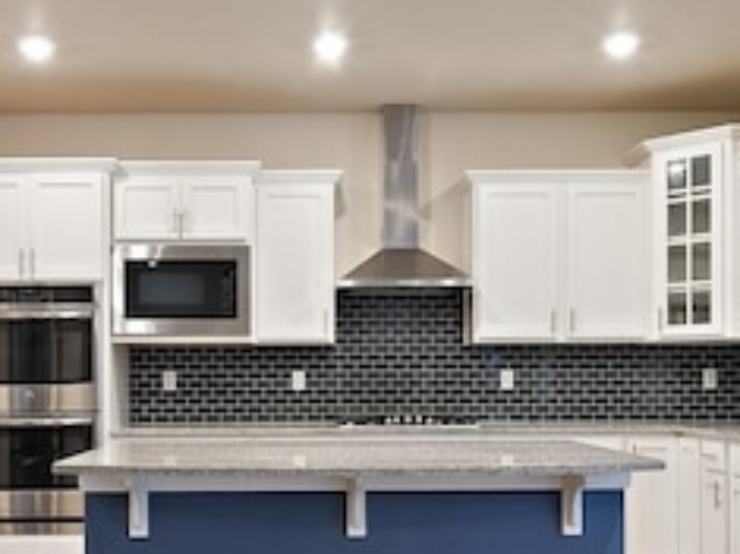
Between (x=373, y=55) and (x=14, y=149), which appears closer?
(x=373, y=55)

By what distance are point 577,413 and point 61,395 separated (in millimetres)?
2946

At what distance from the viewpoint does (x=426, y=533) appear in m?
3.69

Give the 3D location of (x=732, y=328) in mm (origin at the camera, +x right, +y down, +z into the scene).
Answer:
(1816, 275, 5821)

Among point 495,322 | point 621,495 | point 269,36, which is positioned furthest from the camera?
point 495,322

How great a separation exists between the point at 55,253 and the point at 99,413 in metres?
0.87

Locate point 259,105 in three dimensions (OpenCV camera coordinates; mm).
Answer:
(-631, -957, 6525)

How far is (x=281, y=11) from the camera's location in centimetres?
485

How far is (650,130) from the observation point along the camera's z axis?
22.4 ft

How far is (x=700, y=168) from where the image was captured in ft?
20.0

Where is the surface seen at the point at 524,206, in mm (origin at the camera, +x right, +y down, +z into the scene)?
(839, -374, 6354)

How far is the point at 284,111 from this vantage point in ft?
21.9

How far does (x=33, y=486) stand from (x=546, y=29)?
132 inches

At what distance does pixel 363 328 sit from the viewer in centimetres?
662

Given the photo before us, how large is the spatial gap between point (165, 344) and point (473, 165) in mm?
2072

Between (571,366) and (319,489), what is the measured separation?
329 centimetres

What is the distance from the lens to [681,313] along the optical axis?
6.15 metres

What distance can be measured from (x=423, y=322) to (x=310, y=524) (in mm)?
3073

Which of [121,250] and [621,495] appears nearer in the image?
[621,495]

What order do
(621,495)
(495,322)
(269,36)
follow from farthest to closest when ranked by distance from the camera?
1. (495,322)
2. (269,36)
3. (621,495)

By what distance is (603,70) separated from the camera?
19.4 feet

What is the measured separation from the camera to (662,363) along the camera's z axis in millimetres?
6695

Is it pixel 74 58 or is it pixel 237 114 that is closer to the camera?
pixel 74 58
